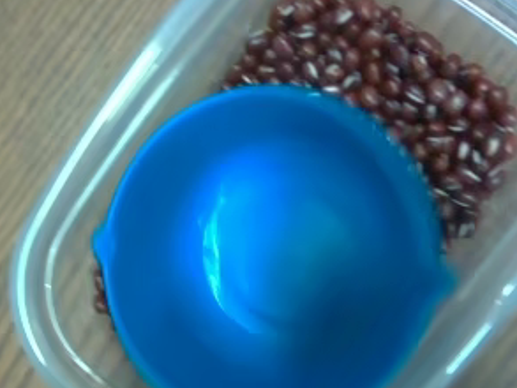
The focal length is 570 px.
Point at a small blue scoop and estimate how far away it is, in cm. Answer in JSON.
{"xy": [269, 240], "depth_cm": 16.9}
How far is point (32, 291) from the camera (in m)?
0.161
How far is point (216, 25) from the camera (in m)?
0.163
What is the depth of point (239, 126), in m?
0.158
